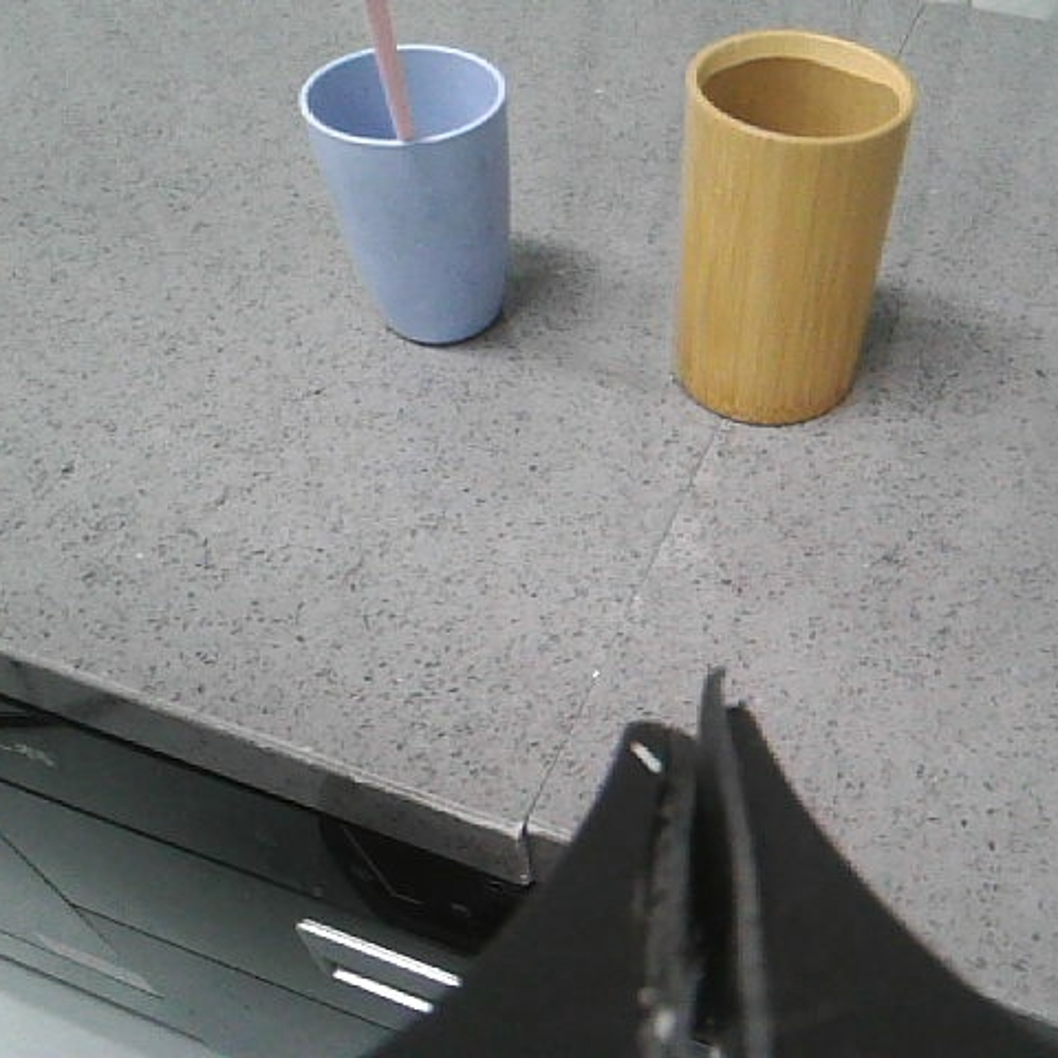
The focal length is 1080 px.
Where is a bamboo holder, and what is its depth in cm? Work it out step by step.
Position in the image: (799, 115)
Endpoints: (684, 205), (880, 250)
Size in the image = √((880 − 684)² + (250 − 205)²) = 201 px
True size ≈ 7.5 cm
Distance from the camera = focal length × true size / size in the image = 1080 × 7.5 / 201 = 40.3 cm
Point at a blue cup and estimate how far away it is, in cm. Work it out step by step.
Position in the image: (422, 203)
Endpoints: (332, 198), (509, 192)
Size in the image = √((509 − 332)² + (198 − 192)²) = 177 px
True size ≈ 6.9 cm
Distance from the camera = focal length × true size / size in the image = 1080 × 6.9 / 177 = 42.1 cm
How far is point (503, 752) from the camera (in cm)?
35.2
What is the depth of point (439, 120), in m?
0.465
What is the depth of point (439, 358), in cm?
48.0
